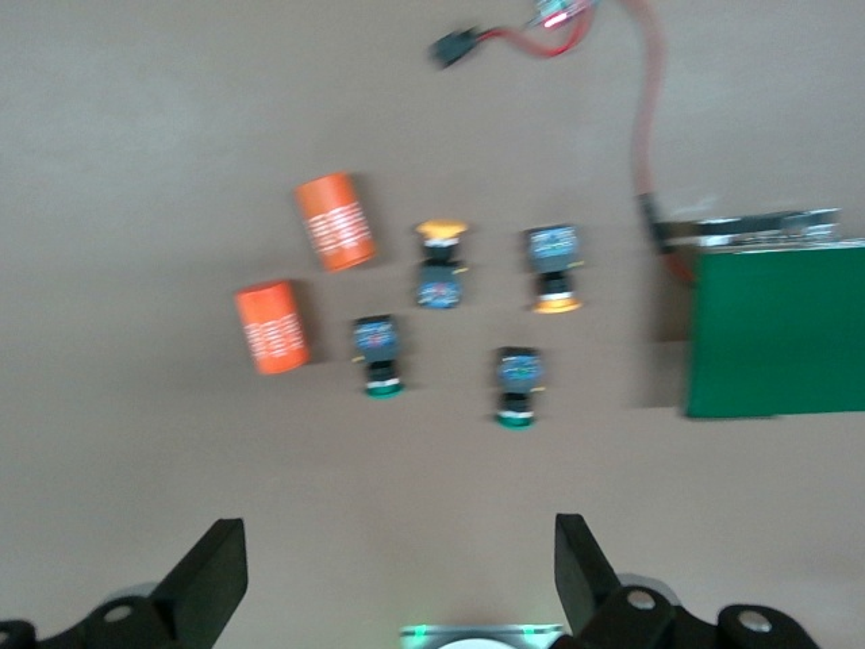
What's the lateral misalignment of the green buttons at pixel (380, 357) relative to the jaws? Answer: 4.4 centimeters left
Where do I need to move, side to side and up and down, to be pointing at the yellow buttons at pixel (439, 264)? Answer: 1.3 centimeters right, then 9.4 centimeters up
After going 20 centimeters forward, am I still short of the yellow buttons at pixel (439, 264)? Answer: yes
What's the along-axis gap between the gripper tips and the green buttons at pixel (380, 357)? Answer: about 34.1 centimeters
